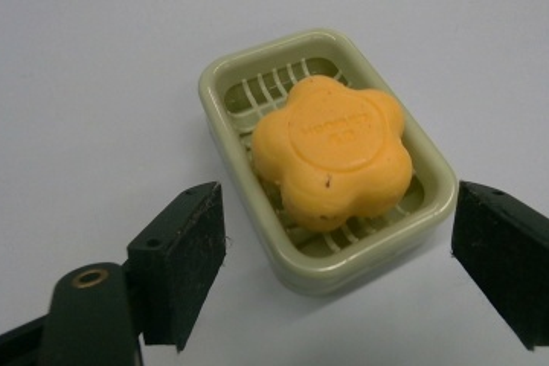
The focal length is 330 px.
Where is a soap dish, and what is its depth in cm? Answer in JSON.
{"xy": [321, 261], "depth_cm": 12.3}
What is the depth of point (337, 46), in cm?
17.5
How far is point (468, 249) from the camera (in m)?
0.089
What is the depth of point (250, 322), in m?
0.142
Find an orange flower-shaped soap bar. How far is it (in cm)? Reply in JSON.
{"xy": [331, 154], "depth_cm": 12.8}
